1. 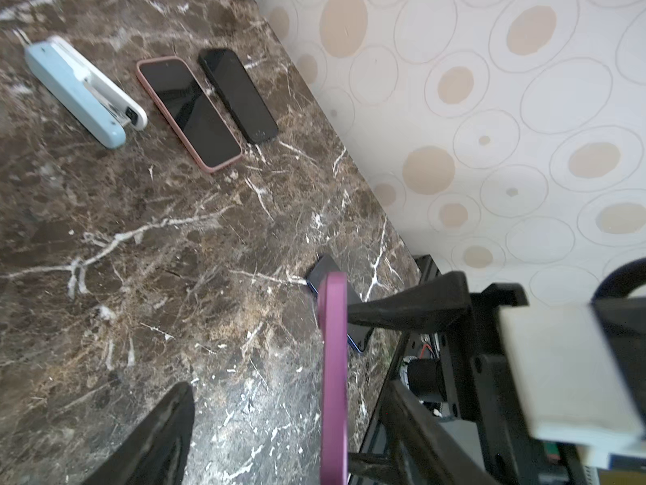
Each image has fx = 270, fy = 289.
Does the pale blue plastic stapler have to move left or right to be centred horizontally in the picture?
right
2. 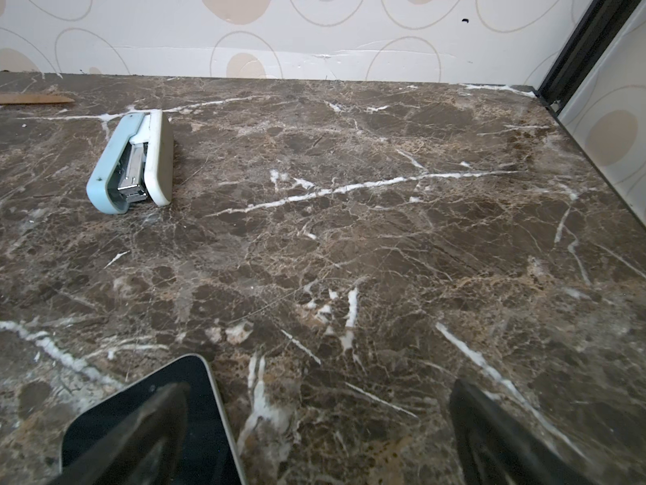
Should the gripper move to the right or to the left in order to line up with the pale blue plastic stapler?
left
